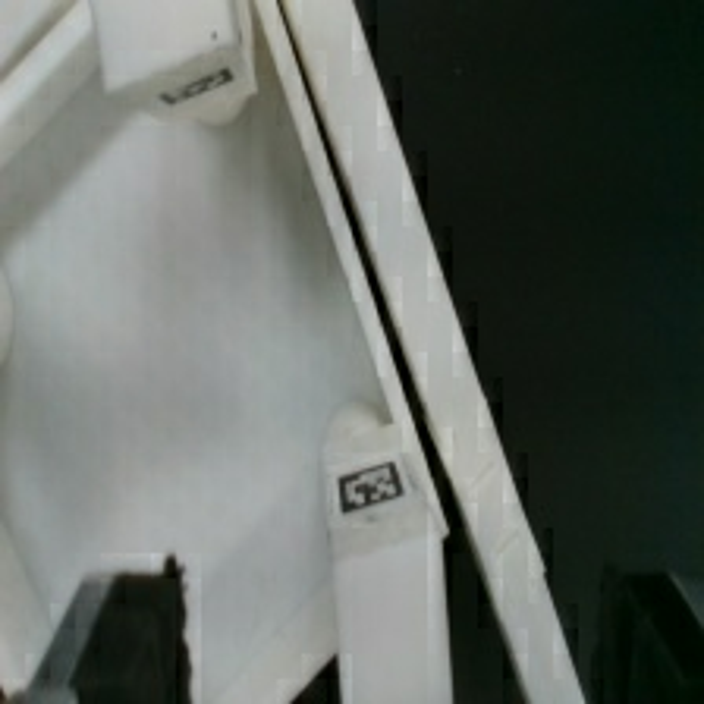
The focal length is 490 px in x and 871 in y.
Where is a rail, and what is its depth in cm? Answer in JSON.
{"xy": [394, 253], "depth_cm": 18.7}
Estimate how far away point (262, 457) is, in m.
0.214
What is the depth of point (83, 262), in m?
0.199
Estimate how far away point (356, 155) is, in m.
0.182
